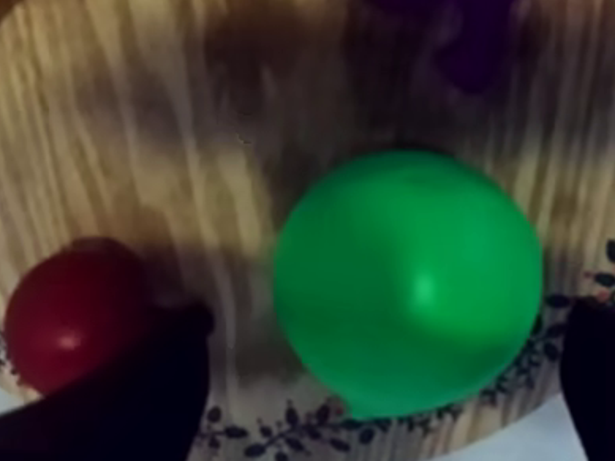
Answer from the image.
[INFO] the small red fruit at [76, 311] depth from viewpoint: 16.8 centimeters
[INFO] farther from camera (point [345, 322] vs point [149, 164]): point [149, 164]
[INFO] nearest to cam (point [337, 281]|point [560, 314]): point [337, 281]
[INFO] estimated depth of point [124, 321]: 17.6 centimeters
